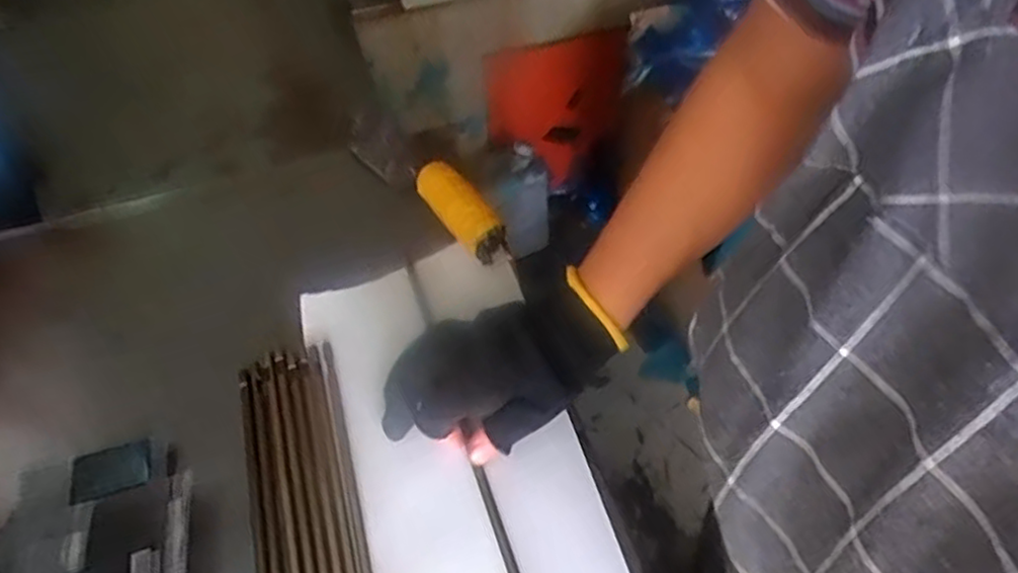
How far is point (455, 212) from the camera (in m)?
0.575
